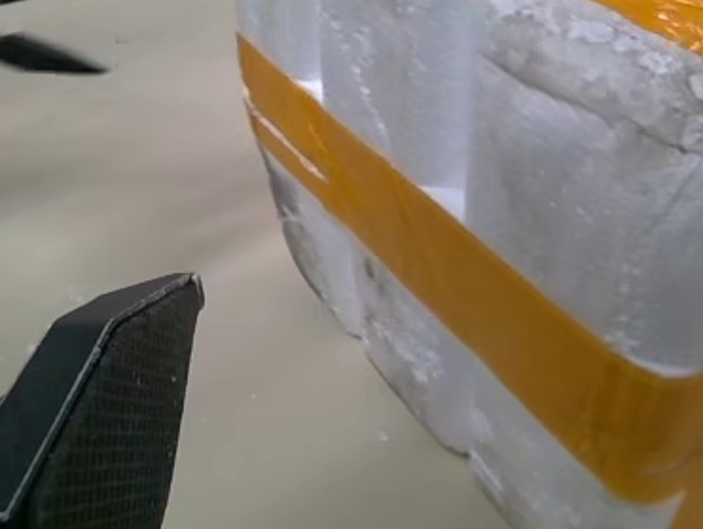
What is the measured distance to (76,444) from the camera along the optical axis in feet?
0.215

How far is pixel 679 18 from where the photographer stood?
0.124 m

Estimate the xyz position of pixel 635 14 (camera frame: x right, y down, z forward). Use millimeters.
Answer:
(49, -43, 128)

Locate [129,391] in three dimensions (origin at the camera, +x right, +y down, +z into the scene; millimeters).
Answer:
(-23, 13, 77)

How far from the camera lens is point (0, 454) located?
62 millimetres

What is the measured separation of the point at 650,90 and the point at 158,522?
98 millimetres

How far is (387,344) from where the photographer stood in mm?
300

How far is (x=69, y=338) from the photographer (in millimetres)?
76

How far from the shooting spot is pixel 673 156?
0.121m

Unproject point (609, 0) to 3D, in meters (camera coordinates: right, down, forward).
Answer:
(0.046, -0.047, 0.133)

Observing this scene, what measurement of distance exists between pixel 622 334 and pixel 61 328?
0.109 m

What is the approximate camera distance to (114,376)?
0.241 ft

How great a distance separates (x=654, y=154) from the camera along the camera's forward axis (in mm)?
123

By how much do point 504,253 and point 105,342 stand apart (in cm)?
11.8

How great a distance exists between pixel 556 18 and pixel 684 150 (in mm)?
36

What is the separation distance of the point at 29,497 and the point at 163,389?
0.093 ft

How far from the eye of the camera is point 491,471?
0.258 m
